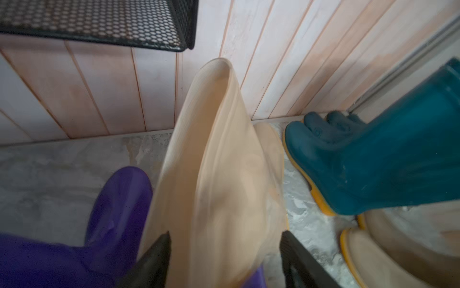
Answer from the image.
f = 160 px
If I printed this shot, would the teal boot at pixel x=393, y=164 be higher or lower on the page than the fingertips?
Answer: higher
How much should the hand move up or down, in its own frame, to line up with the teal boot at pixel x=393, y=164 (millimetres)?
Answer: 54 millimetres down
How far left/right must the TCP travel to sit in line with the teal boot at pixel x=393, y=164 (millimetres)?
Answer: 274 millimetres right
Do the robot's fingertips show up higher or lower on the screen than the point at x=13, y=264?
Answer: higher
